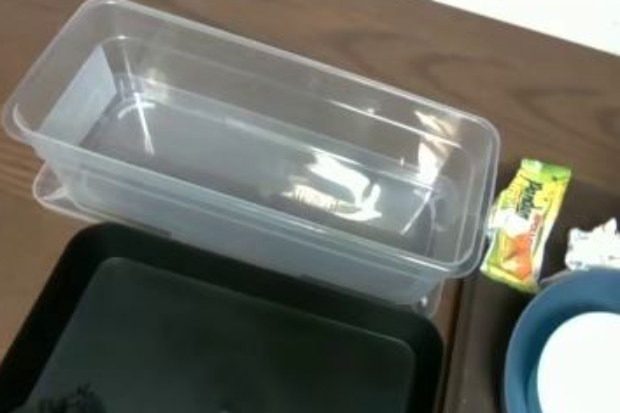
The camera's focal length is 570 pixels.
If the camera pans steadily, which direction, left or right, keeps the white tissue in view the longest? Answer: Right.
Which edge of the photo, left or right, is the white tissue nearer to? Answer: Right.
